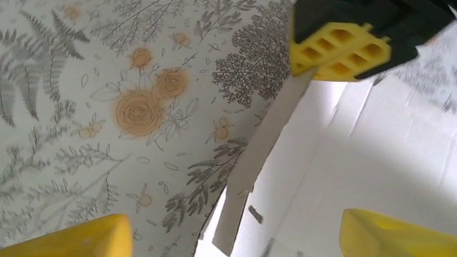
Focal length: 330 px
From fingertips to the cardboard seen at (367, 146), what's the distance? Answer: Around 0.278 m
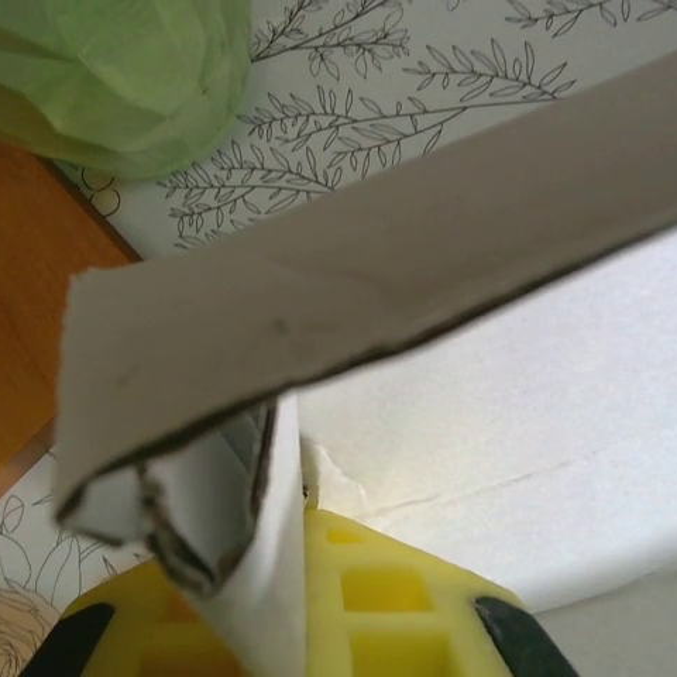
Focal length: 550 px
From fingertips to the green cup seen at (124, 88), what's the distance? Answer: Around 0.082 m
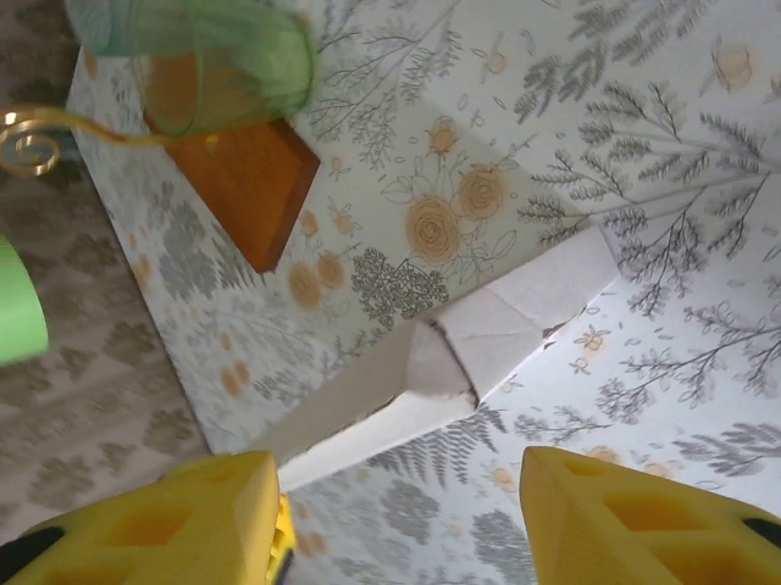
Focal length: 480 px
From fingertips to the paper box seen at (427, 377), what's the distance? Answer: Around 0.036 m
